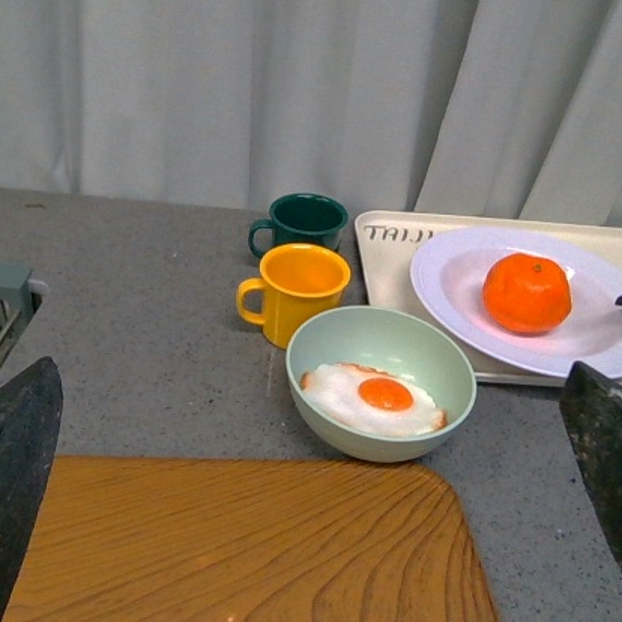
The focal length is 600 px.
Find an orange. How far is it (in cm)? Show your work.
Location: (528, 299)
Endpoints: (527, 254), (527, 332)
Size in the image = 332 - 254 = 78 px
Real size ≈ 7.1 cm
Distance from the camera = focal length × real size / size in the image = 600 × 7.1 / 78 = 54.6 cm
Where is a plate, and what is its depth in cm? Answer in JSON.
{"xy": [618, 340], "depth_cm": 51.8}
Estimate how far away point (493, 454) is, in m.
0.433
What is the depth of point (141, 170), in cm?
68.8
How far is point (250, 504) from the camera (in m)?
0.370
